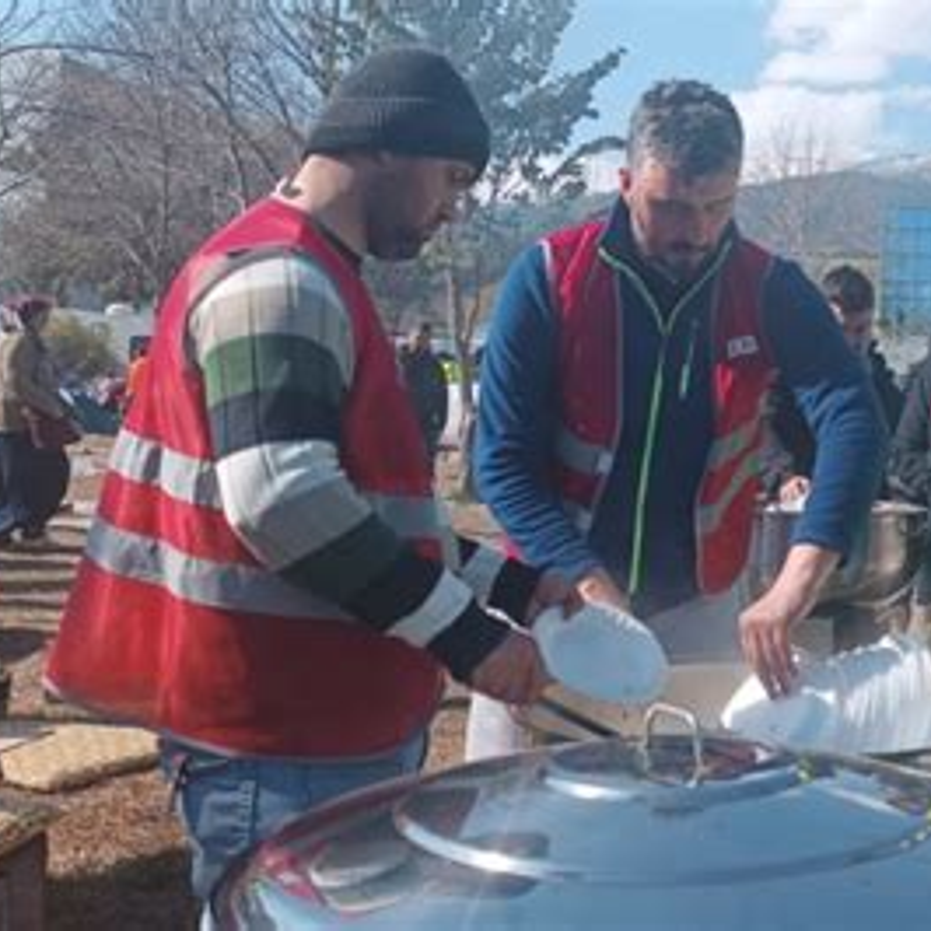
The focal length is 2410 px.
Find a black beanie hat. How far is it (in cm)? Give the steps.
Pixel: (404, 110)
Edges: (323, 106), (488, 124)
Apparent size = sqrt((488 - 323)^2 + (124 - 106)^2) = 166 px
Physical size: about 18.8 cm
Depth = focal length * physical size / apparent size = 2410 * 18.8 / 166 = 272.9 cm
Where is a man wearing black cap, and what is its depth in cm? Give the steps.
Pixel: (292, 491)
Edges: (208, 890), (376, 57)
Apparent size = sqrt((376 - 208)^2 + (890 - 57)^2) = 850 px
Physical size: about 97.2 cm
Depth = focal length * physical size / apparent size = 2410 * 97.2 / 850 = 275.6 cm
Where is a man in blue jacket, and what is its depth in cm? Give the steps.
Pixel: (673, 397)
Edges: (645, 96), (701, 656)
Apparent size = sqrt((701 - 645)^2 + (656 - 96)^2) = 563 px
Physical size: about 75.0 cm
Depth = focal length * physical size / apparent size = 2410 * 75.0 / 563 = 321.0 cm
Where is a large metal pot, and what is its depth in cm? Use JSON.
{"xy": [719, 691], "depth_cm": 301.0}
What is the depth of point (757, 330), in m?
3.232
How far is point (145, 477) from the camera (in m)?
2.809
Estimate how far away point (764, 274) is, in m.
3.232
